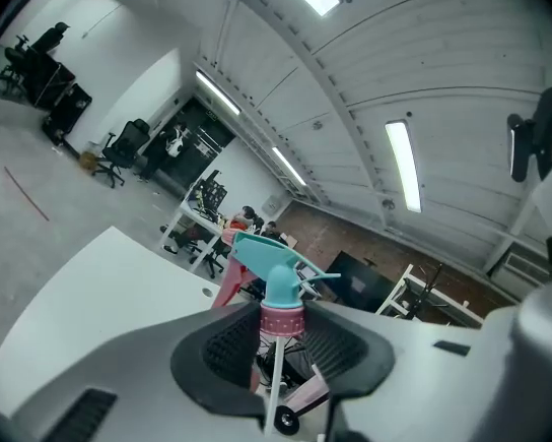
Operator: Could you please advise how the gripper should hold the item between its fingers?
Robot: Hold it firmly but gently around the collar, without pressing the trigger.
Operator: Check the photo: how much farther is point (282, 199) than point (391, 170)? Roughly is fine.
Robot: Approx. 11 feet.
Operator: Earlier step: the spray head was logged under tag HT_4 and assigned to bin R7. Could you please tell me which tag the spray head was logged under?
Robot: HT_4
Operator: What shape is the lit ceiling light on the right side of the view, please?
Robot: A long, thin rectangle
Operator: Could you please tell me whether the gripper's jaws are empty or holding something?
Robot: Holding something
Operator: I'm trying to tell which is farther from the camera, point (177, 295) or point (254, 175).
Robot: Point (254, 175).
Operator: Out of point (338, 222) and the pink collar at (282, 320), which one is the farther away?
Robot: Point (338, 222).
